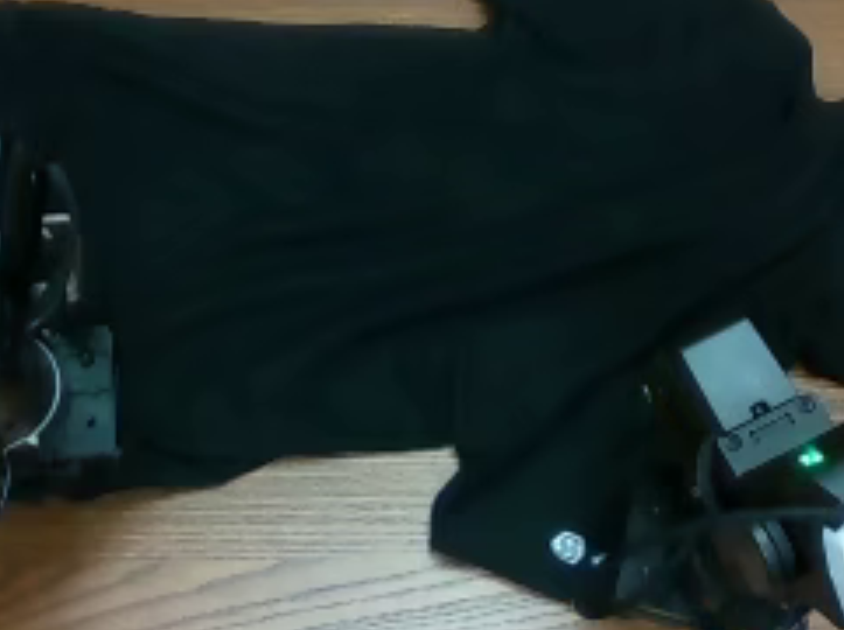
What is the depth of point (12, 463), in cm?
76.3
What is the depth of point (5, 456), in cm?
76.1
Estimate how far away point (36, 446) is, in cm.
76.2
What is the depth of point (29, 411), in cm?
72.4
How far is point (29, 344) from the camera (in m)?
0.724
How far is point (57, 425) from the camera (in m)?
0.766
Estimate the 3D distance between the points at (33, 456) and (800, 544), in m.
0.357
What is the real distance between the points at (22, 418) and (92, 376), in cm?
5.7
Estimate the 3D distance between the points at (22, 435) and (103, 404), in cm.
4.5
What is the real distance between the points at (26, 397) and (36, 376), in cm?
1.2
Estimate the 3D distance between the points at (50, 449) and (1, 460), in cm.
2.4
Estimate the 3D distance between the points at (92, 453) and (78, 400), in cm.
2.7
